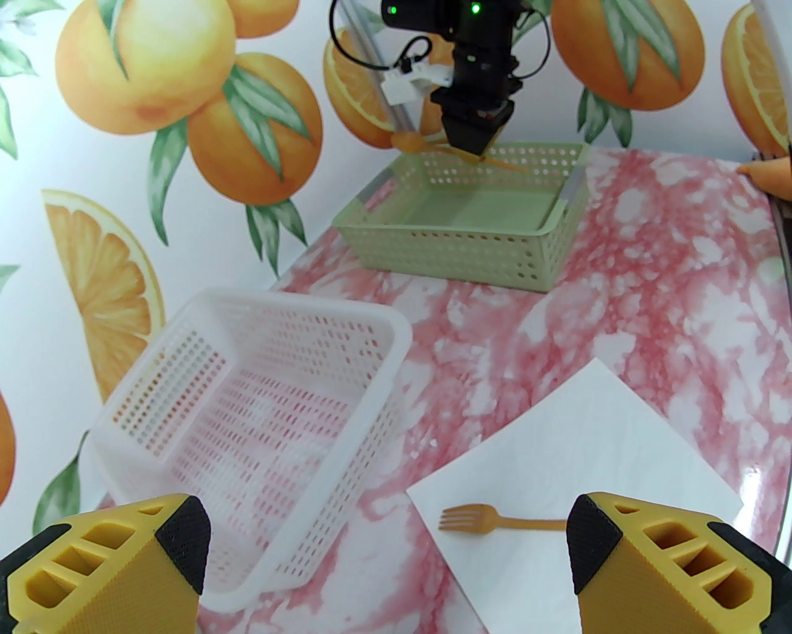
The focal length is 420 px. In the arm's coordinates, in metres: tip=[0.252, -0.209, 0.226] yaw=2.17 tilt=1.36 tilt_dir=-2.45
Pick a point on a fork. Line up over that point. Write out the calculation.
Fork: at (471, 518)
Spot straight below the gripper: (501, 607)
Gap right in the picture ≈ -0.009 m
Gap up in the picture ≈ 0.073 m
Picture right, in the arm's axes = (cos(yaw), sin(yaw)) = (cos(2.17), sin(2.17)) = (-0.564, 0.826)
Picture up, in the arm's axes = (-sin(yaw), cos(yaw)) = (-0.826, -0.564)
Move = gap right · picture right + gap up · picture up = -0.009 · (-0.564, 0.826) + 0.073 · (-0.826, -0.564) = (-0.055, -0.049) m
Target = tip + move = (0.252, -0.209) + (-0.055, -0.049) = (0.197, -0.258) m
Length of the move = √((-0.055)² + (-0.049)²) = 0.074 m
Lined up before the move (within 0.02 m)? 0.074 ≥ 0.02, so no
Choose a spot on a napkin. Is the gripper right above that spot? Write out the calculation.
Napkin: at (592, 436)
Spot straight below the gripper: (501, 607)
Gap right in the picture ≈ 0.096 m
Gap up in the picture ≈ 0.115 m
Picture right, in the arm's axes = (cos(yaw), sin(yaw)) = (cos(2.17), sin(2.17)) = (-0.564, 0.826)
Picture up, in the arm's axes = (-sin(yaw), cos(yaw)) = (-0.826, -0.564)
Move = gap right · picture right + gap up · picture up = 0.096 · (-0.564, 0.826) + 0.115 · (-0.826, -0.564) = (-0.149, 0.014) m
Target = tip + move = (0.252, -0.209) + (-0.149, 0.014) = (0.103, -0.195) m
Length of the move = √((-0.149)² + 0.014²) = 0.150 m
Lined up (within 0.02 m)? 0.150 ≥ 0.02, so no
